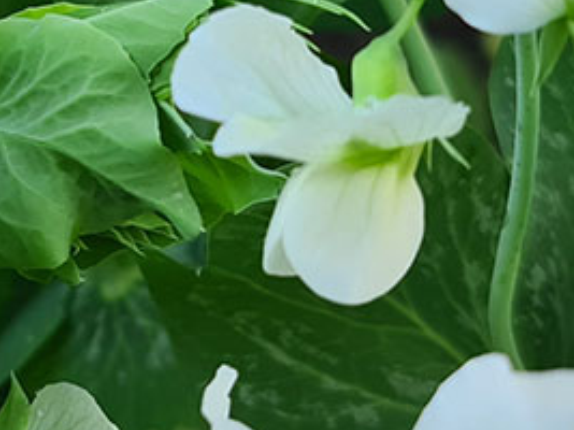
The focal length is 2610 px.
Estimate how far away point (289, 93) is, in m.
0.24
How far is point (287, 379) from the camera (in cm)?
33.0
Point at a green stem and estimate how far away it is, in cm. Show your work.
Pixel: (517, 194)
Edges: (499, 349), (534, 35)
Size in pixels = sqrt((534 - 499)^2 + (349 - 35)^2) = 316 px
Physical size: about 3.2 cm
Depth = focal length * physical size / size in pixels = 2610 * 3.2 / 316 = 26.4 cm
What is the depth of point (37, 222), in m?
0.28
